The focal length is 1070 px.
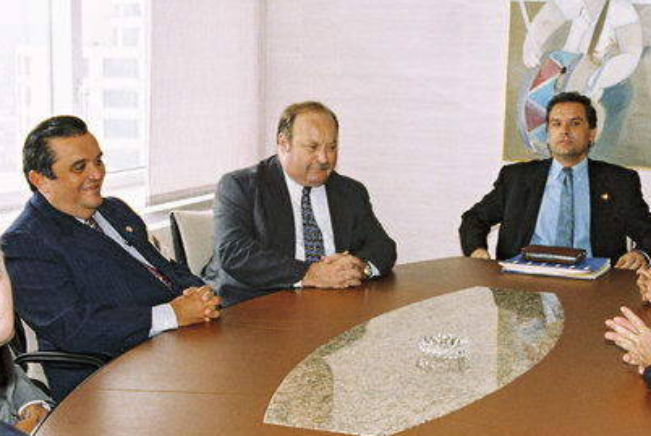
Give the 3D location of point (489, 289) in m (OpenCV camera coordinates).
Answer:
(0.59, 0.26, 3.84)

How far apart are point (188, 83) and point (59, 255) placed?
2708 millimetres

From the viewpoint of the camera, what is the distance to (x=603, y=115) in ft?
19.2

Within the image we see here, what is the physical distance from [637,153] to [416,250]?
1415mm

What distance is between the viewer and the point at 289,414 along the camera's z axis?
2.37 m

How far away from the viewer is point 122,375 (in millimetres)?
2676

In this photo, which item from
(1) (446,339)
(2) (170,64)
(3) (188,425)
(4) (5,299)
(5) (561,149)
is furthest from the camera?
(2) (170,64)

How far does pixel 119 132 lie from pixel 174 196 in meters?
0.46

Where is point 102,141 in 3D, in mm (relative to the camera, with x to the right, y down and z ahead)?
(-1202, -410, 5781)

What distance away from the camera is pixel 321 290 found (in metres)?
3.81

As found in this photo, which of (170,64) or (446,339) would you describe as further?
(170,64)

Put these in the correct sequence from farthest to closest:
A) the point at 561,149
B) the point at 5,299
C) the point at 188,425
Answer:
the point at 561,149, the point at 188,425, the point at 5,299

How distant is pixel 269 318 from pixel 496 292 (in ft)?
2.96

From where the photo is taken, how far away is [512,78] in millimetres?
6062

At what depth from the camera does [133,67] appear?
19.3 ft

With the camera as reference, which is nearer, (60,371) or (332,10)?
(60,371)

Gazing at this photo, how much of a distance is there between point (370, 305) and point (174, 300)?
66 cm

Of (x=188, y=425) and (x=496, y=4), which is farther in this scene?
(x=496, y=4)

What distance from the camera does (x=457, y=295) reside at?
12.2ft

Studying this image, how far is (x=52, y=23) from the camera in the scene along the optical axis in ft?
17.7

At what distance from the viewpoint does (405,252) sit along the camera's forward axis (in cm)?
645

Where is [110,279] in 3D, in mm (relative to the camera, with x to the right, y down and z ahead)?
(-693, 199, 3445)

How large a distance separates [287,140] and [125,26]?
1.98 metres
